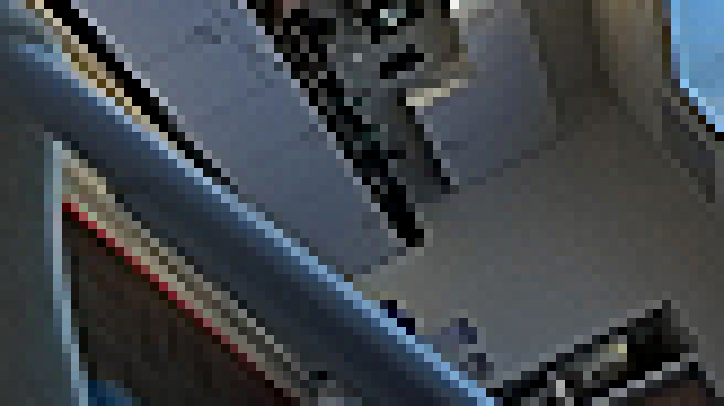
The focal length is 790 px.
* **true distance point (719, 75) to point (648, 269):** 1.24 meters.
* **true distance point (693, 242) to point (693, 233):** 0.06 meters.
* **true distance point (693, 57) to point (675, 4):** 0.41 meters.
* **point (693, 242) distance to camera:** 4.81 meters.
